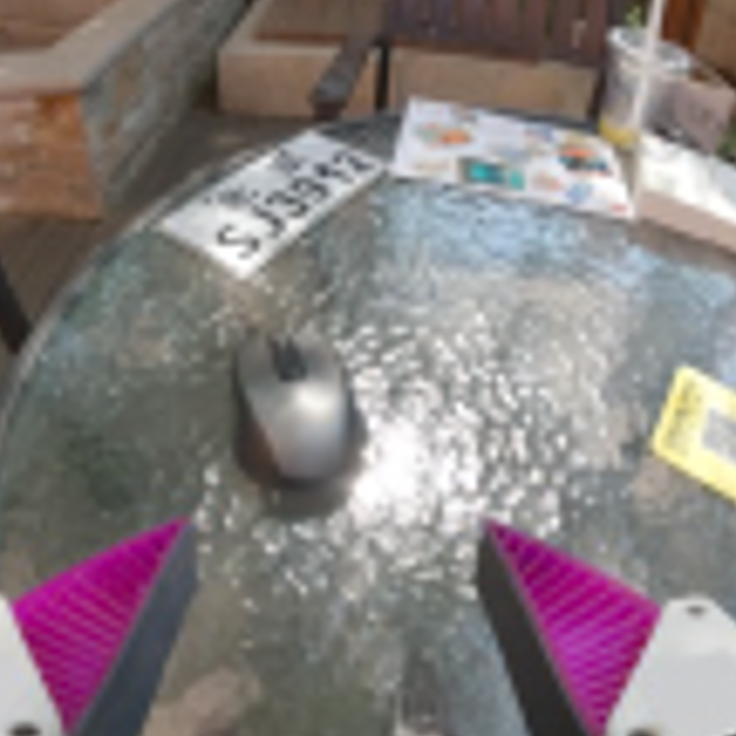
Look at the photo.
The range from the camera to the spot at pixel (514,473) is twenty-nine centimetres.
The nearer to the camera, of the spot at pixel (323,30) and the spot at pixel (650,255), is the spot at pixel (650,255).
From the camera's viewpoint, the closer of the spot at pixel (194,17) and the spot at pixel (330,85) is the spot at pixel (330,85).
Seen from the camera, of the spot at pixel (132,460) and the spot at pixel (473,153) the further one is the spot at pixel (473,153).
